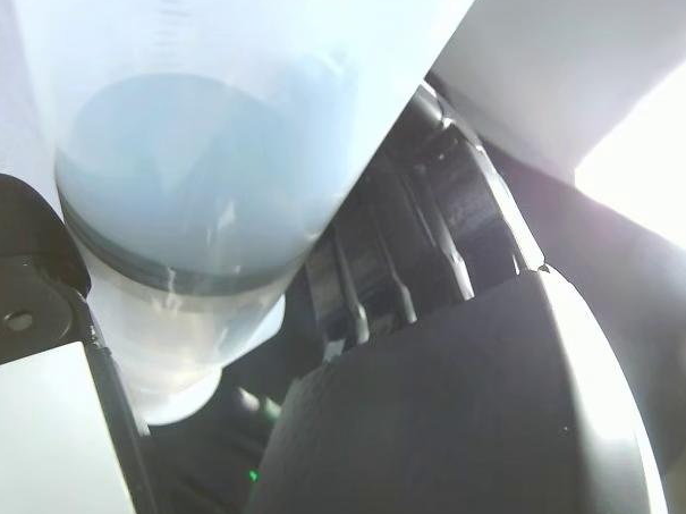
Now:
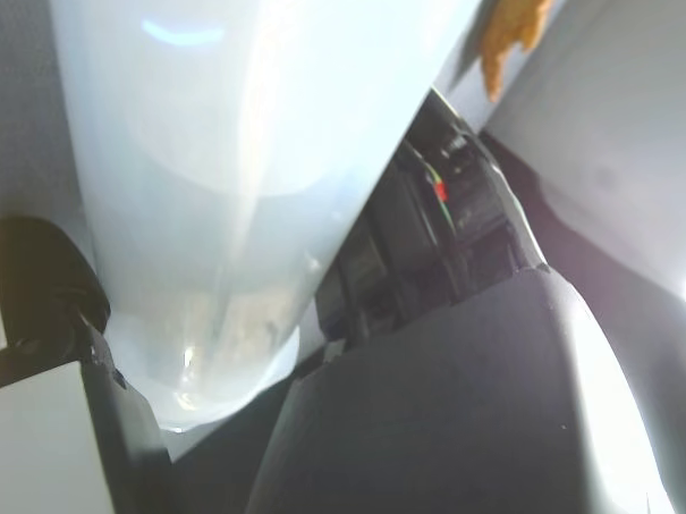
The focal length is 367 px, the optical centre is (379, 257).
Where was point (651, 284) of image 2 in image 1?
[534, 170]
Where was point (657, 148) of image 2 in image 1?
[532, 34]
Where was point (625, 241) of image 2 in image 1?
[510, 131]
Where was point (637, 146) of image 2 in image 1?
[515, 34]
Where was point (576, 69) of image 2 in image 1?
out of view
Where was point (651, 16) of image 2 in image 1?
out of view
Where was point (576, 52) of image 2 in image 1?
out of view
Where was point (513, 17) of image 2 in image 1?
out of view
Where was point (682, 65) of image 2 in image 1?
out of view
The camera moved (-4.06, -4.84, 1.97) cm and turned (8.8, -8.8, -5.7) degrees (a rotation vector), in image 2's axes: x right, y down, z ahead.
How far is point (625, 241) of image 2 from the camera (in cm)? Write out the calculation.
Match in image 1: (510, 131)
Lens distortion: small
Without the rotation = (510, 131) rotated by (-8.8, 8.8, 5.7) degrees = (581, 201)
Disparity in x = 581 − 625 = -44 px
Pixels from centre = 581 − 379 = 202 px
Depth = (focal length × move right − pixels from centre × move ahead) ÷ disparity = (367 × (-4.06) − 202 × 1.97) ÷ (-44) = (-1490.02 − 397.94) ÷ (-44) = -1887.96 ÷ (-44) = 42.9 cm
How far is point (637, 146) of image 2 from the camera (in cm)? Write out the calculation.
Match in image 1: (515, 34)
Lens distortion: small
Without the rotation = (515, 34) rotated by (-8.8, 8.8, 5.7) degrees = (589, 109)
Disparity in x = 589 − 637 = -48 px
Pixels from centre = 589 − 379 = 210 px
Depth = (focal length × move right − pixels from centre × move ahead) ÷ disparity = (367 × (-4.06) − 210 × 1.97) ÷ (-48) = (-1490.02 − 413.7) ÷ (-48) = -1903.72 ÷ (-48) = 39.7 cm
